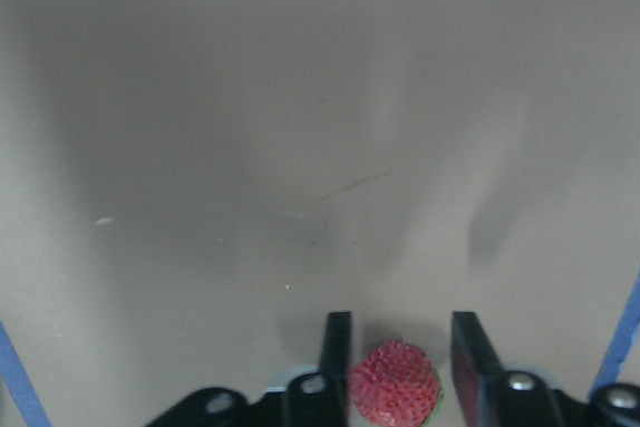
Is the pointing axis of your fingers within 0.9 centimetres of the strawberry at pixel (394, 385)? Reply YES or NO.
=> NO
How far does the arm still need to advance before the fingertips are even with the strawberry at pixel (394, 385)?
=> 0.011 metres more.
